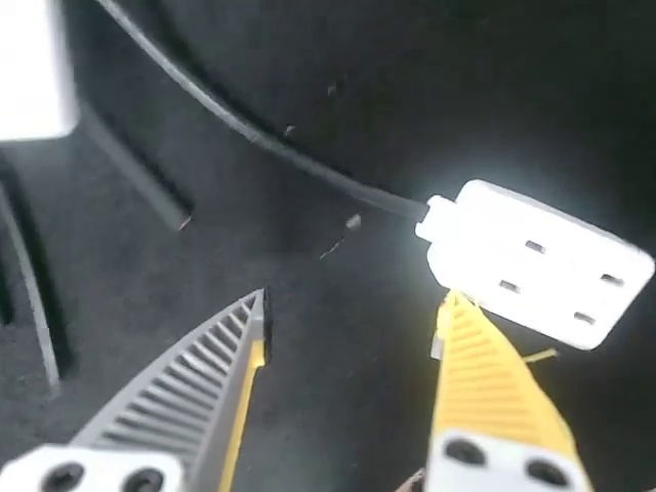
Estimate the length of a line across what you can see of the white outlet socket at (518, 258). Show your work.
True size ≈ 5.8 cm
Opposite edges: (426, 217), (628, 307)
Size in pixels = √((628 − 426)² + (307 − 217)²) = 221 px
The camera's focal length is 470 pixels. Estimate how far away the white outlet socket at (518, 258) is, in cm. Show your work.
Depth = focal length × true size ÷ size in pixels = 470 × 5.8 ÷ 221 = 12.3 cm
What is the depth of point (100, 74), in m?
0.124
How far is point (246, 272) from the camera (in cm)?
14.2
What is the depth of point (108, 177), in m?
0.133
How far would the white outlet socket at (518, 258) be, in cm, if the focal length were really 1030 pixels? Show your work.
Depth = focal length × true size ÷ size in pixels = 1030 × 5.8 ÷ 221 = 27.0 cm
